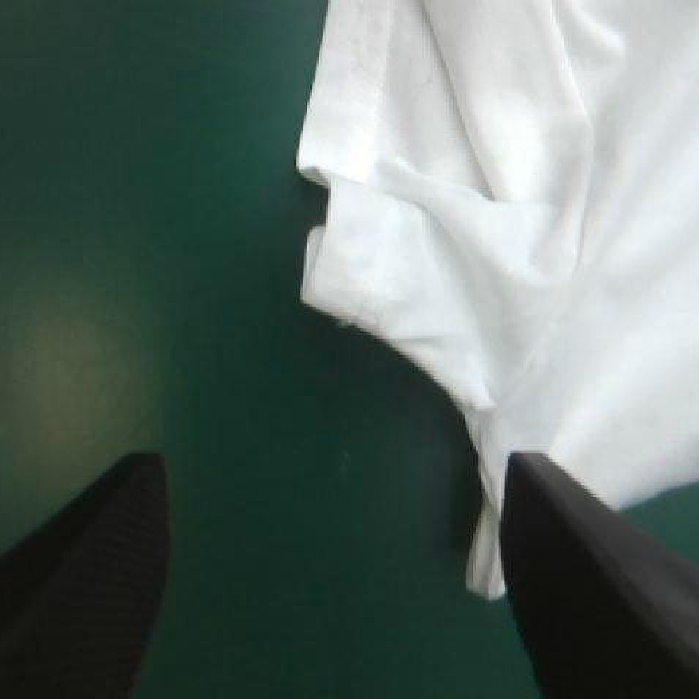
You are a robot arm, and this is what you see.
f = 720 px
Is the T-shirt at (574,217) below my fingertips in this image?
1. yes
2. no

2.

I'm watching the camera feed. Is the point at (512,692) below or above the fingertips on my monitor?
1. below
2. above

1.

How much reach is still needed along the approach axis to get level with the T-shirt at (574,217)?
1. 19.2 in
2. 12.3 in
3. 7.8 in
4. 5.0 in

4.

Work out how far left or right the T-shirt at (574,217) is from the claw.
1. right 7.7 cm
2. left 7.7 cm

1.

